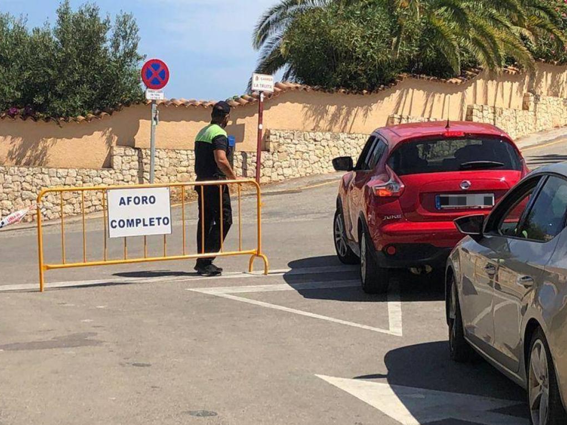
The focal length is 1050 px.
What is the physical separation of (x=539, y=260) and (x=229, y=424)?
6.54ft

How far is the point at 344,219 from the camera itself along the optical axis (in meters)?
12.5

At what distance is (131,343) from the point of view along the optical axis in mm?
8477

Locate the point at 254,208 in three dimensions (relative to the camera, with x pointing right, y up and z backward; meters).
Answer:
(-0.59, 0.09, -21.76)

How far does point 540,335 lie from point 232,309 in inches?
199

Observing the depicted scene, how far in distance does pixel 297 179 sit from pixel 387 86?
14.5 feet

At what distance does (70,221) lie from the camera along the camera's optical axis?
22.3m

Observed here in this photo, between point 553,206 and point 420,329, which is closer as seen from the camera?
point 553,206

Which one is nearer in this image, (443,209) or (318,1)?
(443,209)

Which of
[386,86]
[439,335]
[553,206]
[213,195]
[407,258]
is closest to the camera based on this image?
[553,206]

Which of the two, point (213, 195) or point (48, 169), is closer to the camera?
point (213, 195)

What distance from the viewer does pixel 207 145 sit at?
1220 centimetres

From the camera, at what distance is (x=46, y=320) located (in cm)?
958

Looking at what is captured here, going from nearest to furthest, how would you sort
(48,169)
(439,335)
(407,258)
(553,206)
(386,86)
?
1. (553,206)
2. (439,335)
3. (407,258)
4. (48,169)
5. (386,86)

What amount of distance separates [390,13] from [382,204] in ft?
67.2

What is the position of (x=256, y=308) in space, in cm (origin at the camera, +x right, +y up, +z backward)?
(-26, -93, -1010)

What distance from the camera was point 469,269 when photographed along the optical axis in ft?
23.4

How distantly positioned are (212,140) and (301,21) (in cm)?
1742

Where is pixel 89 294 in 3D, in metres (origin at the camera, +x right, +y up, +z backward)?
(-2.07, -0.88, -11.26)

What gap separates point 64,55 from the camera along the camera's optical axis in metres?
24.7

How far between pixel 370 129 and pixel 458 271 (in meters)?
21.9

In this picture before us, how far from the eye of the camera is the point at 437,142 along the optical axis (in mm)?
10590

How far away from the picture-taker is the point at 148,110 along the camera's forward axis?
2501 centimetres
